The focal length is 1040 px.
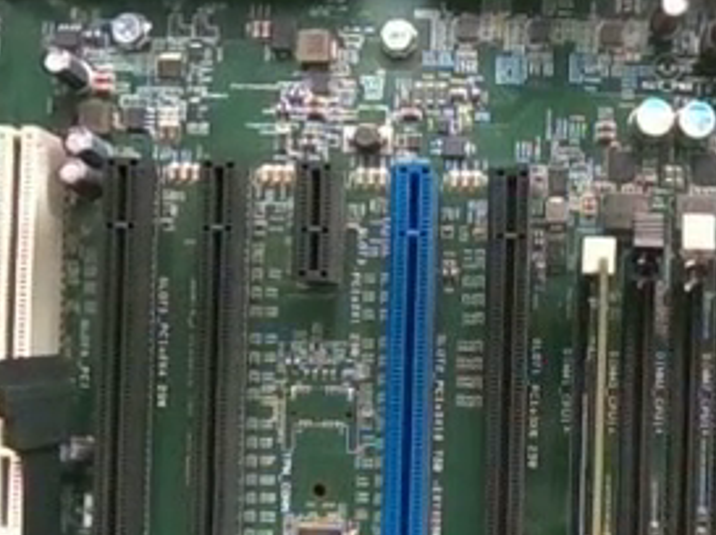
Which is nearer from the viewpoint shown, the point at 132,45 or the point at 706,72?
the point at 706,72

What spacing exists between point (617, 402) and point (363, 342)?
0.190 ft

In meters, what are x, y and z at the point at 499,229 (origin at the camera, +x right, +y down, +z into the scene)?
(0.030, -0.008, 0.221)

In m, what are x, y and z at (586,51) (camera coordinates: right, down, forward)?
(0.051, -0.048, 0.231)

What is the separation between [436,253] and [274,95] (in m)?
0.051

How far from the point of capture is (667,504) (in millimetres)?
215

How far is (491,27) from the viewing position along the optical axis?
0.235 metres

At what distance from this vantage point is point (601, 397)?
0.721 ft

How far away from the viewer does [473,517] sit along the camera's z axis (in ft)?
0.735

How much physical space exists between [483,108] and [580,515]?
93 millimetres

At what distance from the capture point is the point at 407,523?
221mm

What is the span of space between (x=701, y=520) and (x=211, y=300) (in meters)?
0.116

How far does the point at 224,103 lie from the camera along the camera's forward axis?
0.795 feet

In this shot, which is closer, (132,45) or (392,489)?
(392,489)

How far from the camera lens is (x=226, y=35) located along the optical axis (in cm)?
24.4

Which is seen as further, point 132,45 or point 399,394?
point 132,45

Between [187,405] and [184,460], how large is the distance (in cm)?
1.2

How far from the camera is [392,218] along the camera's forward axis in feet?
0.741

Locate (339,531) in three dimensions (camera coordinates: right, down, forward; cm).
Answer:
(-0.4, 5.8, 22.9)

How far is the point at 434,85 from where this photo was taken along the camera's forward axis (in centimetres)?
23.5

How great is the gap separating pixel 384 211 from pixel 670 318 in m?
0.068
